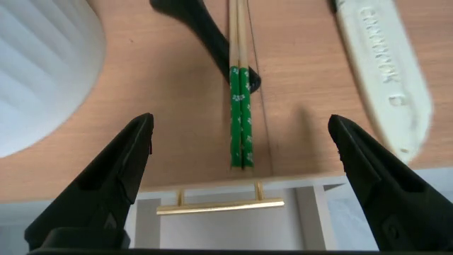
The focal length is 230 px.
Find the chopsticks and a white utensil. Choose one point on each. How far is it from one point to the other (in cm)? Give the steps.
Chopsticks: pixel (239, 84), depth ~ 17.0 cm
White utensil: pixel (386, 78), depth ~ 16.5 cm
Difference in the image plane ~ 10.6 cm
Depth difference = 17.0 - 16.5 = 0.5 cm
Total distance = sqrt(difference in the image plane**2 + depth difference**2) = sqrt(10.6**2 + 0.5**2) = 10.6 cm
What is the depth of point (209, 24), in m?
0.19
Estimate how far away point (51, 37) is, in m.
0.15
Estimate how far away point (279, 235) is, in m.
0.51
